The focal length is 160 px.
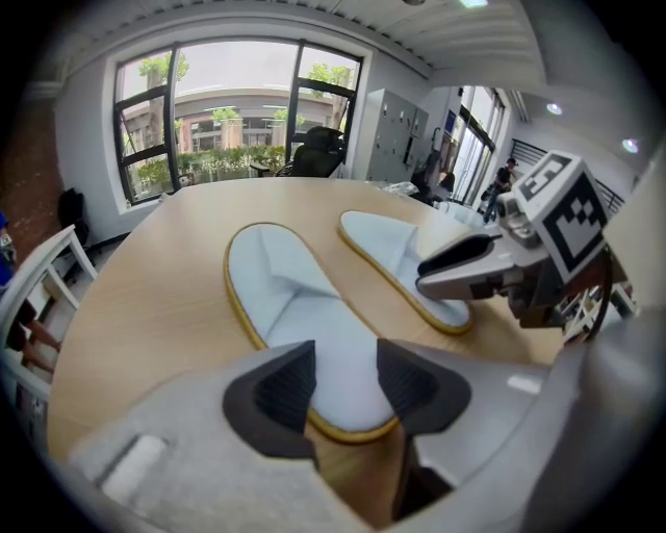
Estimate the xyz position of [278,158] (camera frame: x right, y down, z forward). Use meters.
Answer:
(-0.849, -1.466, 1.877)

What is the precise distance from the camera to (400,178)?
2.08 meters

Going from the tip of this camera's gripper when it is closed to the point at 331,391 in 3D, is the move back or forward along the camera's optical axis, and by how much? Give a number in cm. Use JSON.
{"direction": "back", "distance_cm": 2.8}

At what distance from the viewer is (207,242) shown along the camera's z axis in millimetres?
183

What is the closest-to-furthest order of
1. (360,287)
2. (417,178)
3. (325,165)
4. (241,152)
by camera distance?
(360,287) < (325,165) < (241,152) < (417,178)

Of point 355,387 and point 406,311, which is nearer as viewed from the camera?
point 355,387

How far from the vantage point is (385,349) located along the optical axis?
3.65 inches

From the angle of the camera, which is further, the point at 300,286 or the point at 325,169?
the point at 325,169

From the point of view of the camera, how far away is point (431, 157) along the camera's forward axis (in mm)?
2211

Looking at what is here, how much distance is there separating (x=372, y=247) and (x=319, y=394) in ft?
0.60

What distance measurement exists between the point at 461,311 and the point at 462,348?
43mm

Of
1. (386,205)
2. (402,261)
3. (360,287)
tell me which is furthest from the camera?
(386,205)

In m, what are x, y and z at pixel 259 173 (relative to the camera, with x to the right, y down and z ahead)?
(-0.622, -0.705, 1.052)

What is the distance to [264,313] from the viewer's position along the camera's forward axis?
110 mm

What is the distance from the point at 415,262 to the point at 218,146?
8.276 ft

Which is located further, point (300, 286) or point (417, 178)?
point (417, 178)

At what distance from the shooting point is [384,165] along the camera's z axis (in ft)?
6.09

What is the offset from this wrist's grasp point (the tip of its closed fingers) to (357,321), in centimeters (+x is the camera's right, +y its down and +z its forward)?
(0.7, -0.7, 0.7)

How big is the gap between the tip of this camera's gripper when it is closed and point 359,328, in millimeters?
9

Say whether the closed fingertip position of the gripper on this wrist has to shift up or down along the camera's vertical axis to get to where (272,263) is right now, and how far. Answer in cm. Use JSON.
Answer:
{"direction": "up", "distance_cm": 5.2}

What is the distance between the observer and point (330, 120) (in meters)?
1.80

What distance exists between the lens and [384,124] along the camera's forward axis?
1.49m

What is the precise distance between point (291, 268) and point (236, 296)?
54 mm

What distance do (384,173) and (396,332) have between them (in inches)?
90.43

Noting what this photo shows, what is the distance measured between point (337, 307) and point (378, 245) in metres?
0.13

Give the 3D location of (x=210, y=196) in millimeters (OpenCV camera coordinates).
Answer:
(-365, -190, 351)

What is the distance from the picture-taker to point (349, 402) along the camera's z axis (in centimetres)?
7.8
